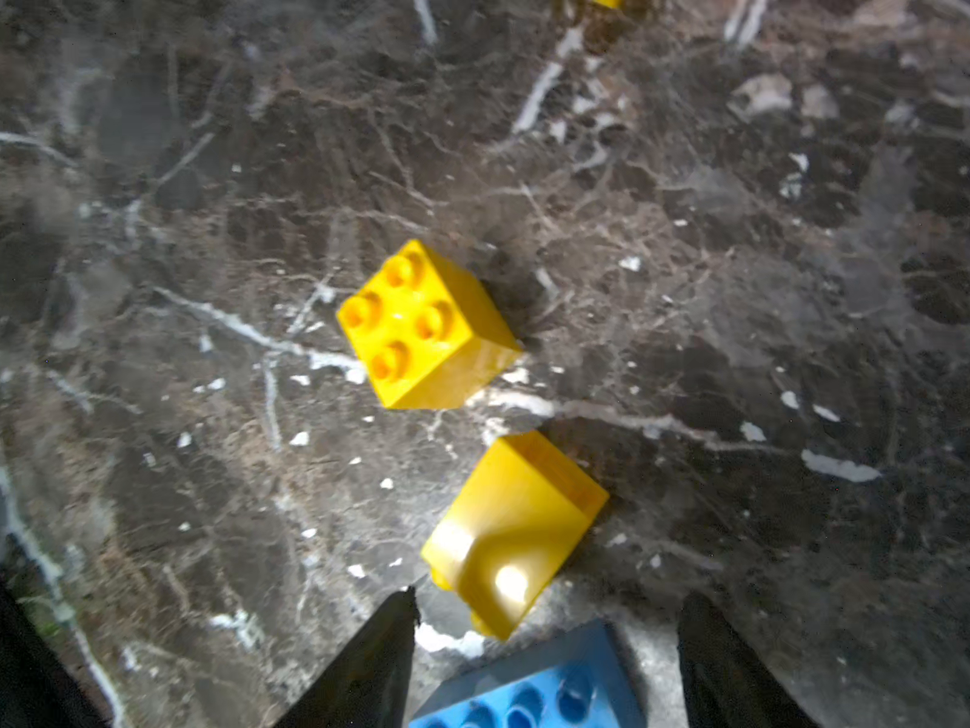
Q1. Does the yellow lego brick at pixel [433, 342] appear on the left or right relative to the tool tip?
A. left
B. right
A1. A

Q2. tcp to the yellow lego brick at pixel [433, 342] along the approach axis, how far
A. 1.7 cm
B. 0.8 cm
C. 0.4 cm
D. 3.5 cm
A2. D

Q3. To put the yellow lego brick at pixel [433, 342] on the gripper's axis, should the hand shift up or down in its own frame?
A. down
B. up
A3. B

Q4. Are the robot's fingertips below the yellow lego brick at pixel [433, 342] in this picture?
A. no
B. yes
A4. B

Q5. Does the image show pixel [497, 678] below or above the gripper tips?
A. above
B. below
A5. B

